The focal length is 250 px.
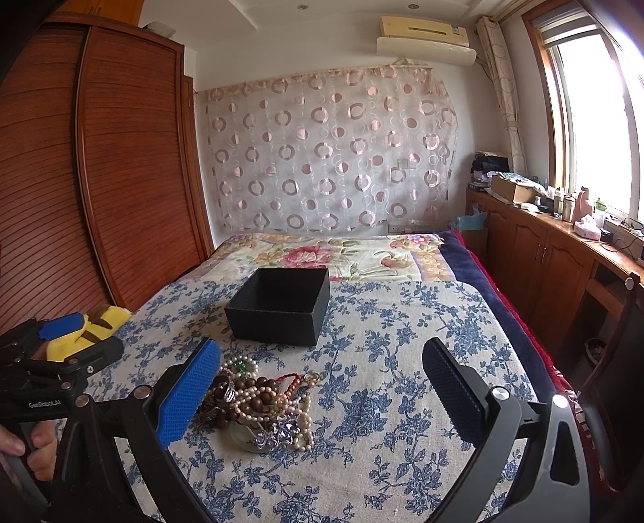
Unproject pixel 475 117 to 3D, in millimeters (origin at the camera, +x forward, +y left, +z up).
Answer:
(1583, -1400, 1391)

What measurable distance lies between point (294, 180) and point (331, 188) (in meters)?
0.338

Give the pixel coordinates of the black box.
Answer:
(282, 306)

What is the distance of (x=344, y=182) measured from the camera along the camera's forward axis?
6.742 ft

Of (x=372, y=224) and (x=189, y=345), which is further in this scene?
(x=372, y=224)

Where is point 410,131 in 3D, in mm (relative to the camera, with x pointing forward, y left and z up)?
(1759, -762, 1182)

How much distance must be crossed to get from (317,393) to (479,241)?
1.853 metres

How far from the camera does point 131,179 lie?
0.816 m

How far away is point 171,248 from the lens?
1151mm

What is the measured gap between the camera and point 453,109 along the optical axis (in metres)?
1.596

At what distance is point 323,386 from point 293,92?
224.7cm

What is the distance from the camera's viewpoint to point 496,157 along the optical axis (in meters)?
1.526

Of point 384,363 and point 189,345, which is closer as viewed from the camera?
point 384,363

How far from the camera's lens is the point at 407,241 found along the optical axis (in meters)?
1.380

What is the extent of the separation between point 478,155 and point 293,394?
7.615 feet

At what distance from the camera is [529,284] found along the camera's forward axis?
1.102 metres

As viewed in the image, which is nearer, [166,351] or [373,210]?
[166,351]

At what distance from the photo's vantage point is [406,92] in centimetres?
160.6
